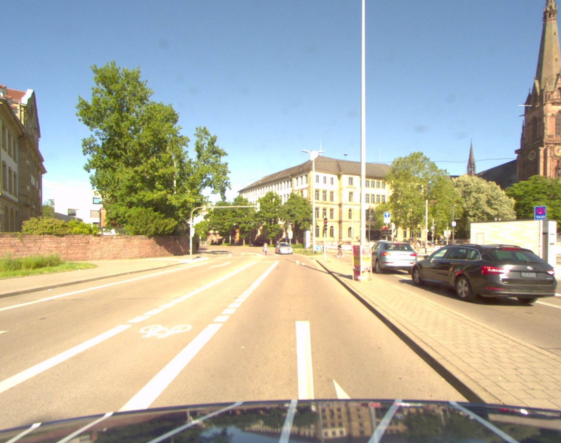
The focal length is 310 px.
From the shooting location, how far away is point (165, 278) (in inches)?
618

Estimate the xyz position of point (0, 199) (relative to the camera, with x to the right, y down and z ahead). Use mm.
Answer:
(-27459, -2017, 32143)

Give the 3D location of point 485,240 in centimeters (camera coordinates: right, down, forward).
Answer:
(1294, 121, 1865)

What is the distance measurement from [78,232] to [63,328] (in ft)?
74.3

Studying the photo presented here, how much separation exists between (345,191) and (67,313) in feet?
249

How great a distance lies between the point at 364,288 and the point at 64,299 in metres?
9.83

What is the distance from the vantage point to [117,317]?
24.6 ft

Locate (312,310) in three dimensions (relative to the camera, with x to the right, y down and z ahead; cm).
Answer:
(82, 219, 741)

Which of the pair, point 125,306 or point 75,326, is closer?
point 75,326

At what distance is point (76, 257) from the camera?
25646 millimetres

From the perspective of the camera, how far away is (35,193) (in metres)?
50.1

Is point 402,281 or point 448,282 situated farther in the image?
point 402,281

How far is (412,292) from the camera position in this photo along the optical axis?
9.70m

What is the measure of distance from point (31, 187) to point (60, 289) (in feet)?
141

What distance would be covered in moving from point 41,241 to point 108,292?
17.1 m

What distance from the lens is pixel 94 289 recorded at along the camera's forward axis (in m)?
12.5

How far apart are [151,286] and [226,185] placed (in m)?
24.1

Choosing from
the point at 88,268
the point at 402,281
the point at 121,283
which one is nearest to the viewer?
the point at 402,281

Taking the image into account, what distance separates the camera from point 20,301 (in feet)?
33.7

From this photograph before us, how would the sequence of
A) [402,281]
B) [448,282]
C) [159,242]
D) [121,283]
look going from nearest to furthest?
[448,282]
[402,281]
[121,283]
[159,242]

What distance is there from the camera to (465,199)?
66451 mm

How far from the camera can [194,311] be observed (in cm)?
777

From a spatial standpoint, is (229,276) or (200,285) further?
(229,276)
